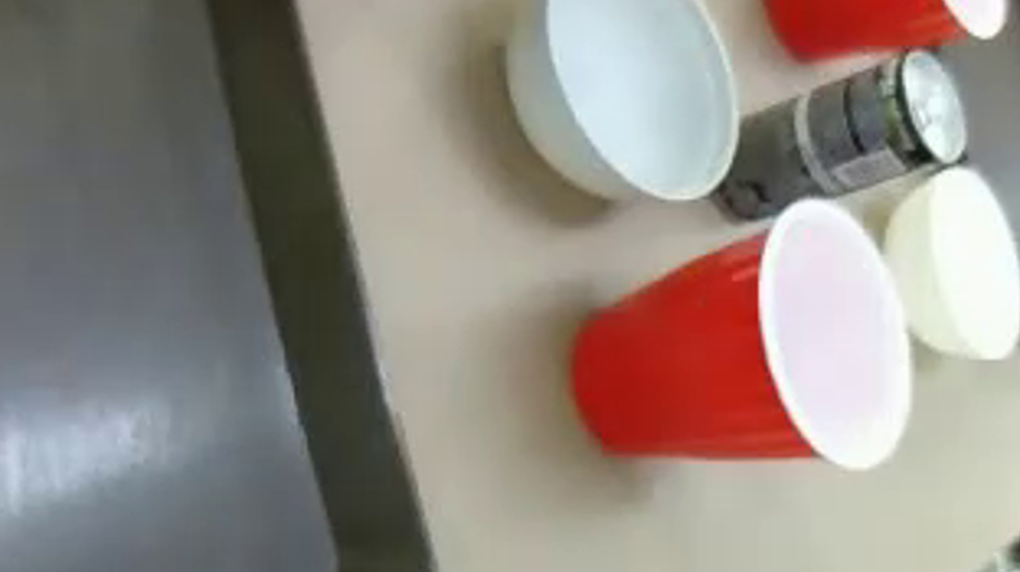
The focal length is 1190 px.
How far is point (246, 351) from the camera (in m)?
0.369
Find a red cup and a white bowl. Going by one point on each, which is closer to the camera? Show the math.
Red cup: at (766, 348), depth ≈ 38.9 cm
White bowl: at (933, 250), depth ≈ 63.7 cm
Comparison: 38.9 < 63.7
Closer: red cup
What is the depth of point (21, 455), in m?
0.306
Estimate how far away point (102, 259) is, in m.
0.335
